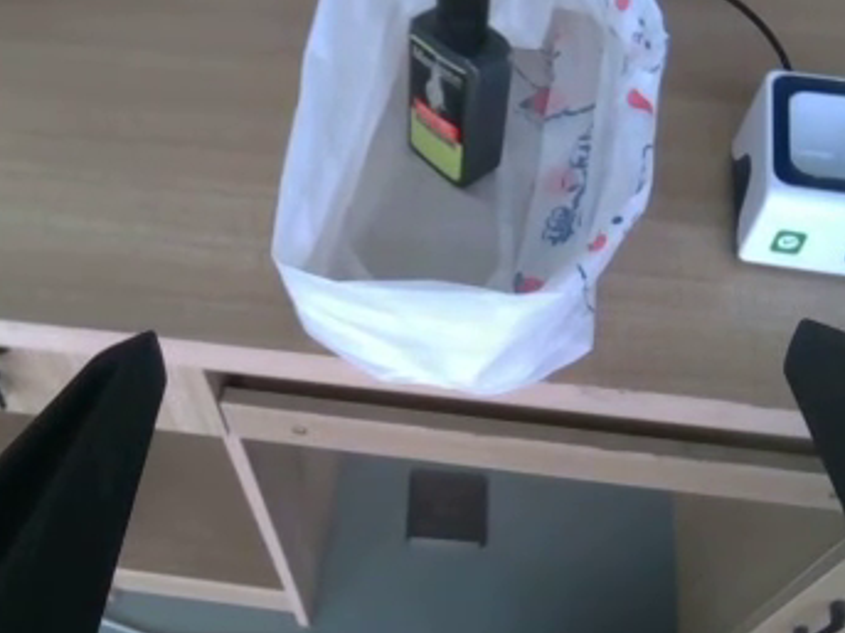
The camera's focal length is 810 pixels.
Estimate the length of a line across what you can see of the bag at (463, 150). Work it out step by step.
Real size ≈ 18.4 cm
Endpoints: (292, 128), (651, 176)
Size in pixels = √((651 - 292)² + (176 - 128)²) = 362 px
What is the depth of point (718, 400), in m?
0.436
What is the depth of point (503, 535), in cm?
111.9
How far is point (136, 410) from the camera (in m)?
0.121
